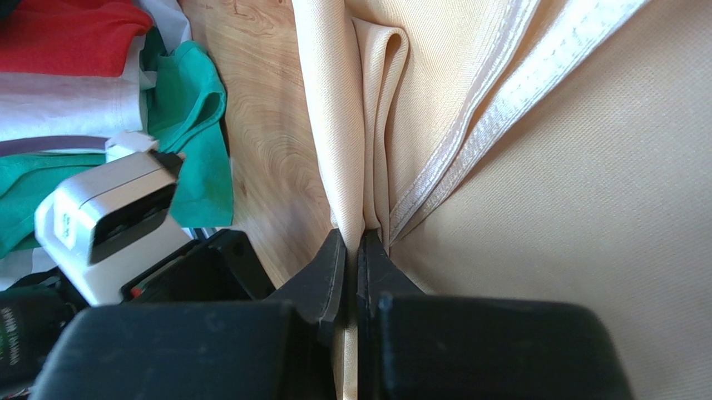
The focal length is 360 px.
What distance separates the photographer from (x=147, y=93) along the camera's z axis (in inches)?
15.03

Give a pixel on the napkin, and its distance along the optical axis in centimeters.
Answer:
[535, 209], 9.5 centimeters

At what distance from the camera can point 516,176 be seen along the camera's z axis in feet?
0.321

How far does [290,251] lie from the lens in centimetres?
25.1

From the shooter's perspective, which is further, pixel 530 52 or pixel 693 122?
pixel 530 52

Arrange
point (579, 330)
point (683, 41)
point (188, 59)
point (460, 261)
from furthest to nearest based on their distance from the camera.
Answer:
point (188, 59) > point (460, 261) > point (683, 41) > point (579, 330)

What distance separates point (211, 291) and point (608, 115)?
0.189 metres

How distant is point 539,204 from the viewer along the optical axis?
94mm

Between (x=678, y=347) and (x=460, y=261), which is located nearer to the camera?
(x=678, y=347)

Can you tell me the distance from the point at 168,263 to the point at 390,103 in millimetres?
140

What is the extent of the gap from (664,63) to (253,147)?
245mm

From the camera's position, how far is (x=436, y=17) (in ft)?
0.364

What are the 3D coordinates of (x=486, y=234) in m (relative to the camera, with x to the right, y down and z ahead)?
(0.042, 0.011, 0.110)

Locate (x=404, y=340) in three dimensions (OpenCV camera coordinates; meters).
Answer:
(0.005, 0.013, 0.032)

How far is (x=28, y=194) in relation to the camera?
0.918 feet

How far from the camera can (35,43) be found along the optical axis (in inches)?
10.09

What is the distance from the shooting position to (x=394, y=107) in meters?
0.136

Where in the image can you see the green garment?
[188,125]

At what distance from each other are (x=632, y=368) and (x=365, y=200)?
9.0 cm
